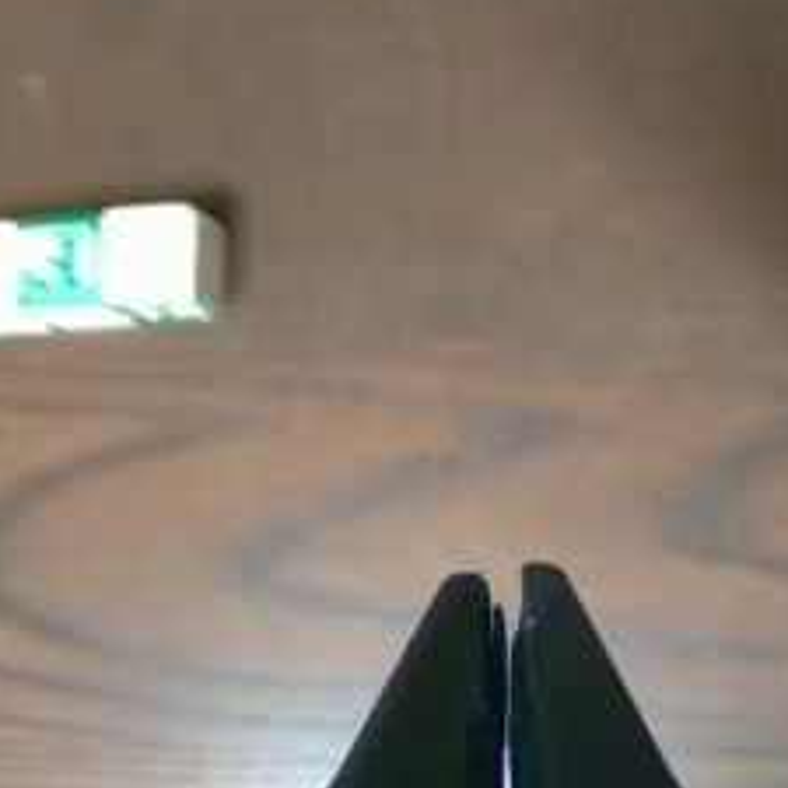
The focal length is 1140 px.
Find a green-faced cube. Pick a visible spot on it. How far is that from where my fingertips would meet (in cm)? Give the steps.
Where the fingertips would meet: pixel (481, 664), depth ≈ 9.5 cm
Green-faced cube: pixel (68, 271), depth ≈ 36.2 cm
Forward = object depth − fingertip depth = 36.2 − 9.5 = 26.7 cm
Right of the fingertips ≈ -13.2 cm
Down from the fingertips ≈ -2.7 cm
Straight-line distance = √(forward² + right² + down²) = √(26.7² + (-13.2)² + (-2.7)²) = 29.9 cm
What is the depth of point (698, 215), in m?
0.37
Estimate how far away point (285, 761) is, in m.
0.34
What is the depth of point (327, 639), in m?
0.35
